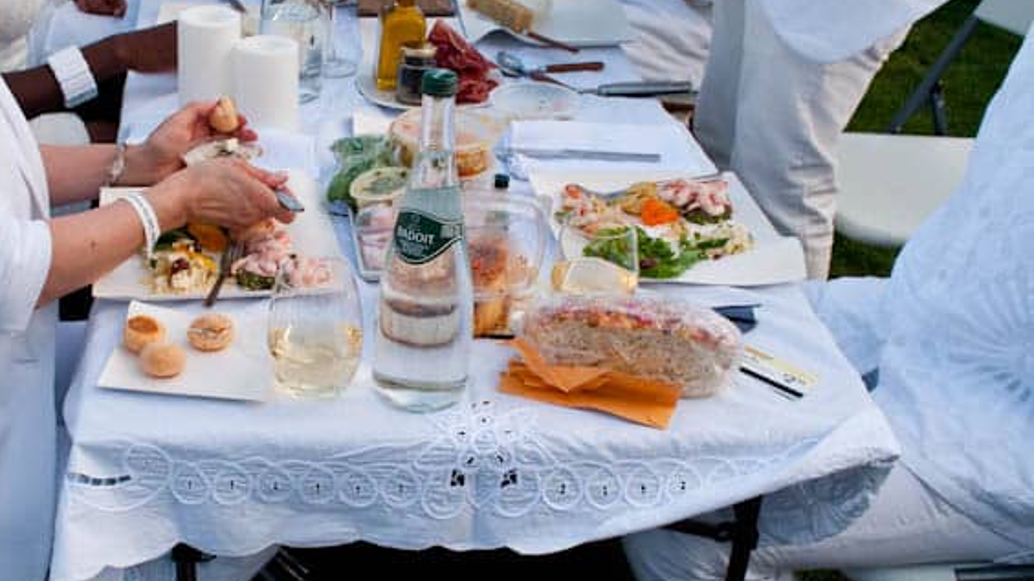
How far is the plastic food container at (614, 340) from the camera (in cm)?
155.5
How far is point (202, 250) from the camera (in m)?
1.814
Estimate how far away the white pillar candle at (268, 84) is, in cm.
214.3
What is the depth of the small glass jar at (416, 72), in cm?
226.6
